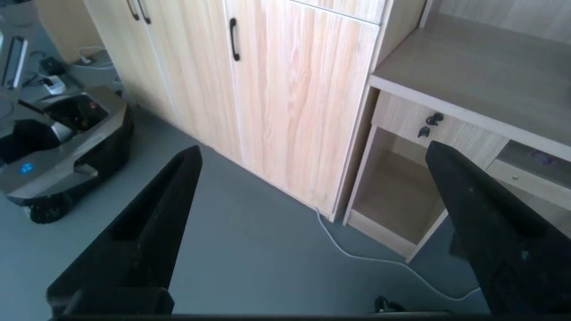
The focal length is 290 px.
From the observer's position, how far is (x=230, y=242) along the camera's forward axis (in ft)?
3.468

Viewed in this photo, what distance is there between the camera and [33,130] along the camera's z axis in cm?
108.7

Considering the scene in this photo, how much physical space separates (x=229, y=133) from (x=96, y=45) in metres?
1.160

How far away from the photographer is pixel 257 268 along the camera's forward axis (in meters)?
1.002

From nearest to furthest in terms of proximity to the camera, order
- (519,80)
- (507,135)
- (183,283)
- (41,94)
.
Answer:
1. (507,135)
2. (519,80)
3. (183,283)
4. (41,94)

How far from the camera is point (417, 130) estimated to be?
0.679m

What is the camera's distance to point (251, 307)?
0.928m

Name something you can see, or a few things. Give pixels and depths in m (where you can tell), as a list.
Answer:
- pale cable (355, 257)
- grey floor (250, 242): 1.060 m
- wooden cupboard (294, 89): 0.796 m

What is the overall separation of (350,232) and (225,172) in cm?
56.0

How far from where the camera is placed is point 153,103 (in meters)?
1.312

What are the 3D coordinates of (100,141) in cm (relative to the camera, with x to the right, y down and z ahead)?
(-67.0, -9.0, 107.9)

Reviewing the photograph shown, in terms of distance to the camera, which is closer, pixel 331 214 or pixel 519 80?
pixel 519 80

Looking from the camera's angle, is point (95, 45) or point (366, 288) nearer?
point (366, 288)

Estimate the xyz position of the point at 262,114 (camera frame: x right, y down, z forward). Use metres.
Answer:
(-0.064, -0.162, 0.932)

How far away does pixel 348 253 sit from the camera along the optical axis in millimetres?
1046

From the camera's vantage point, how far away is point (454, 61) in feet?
2.276

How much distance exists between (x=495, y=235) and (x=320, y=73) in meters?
0.678

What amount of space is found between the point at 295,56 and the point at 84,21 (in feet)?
4.749
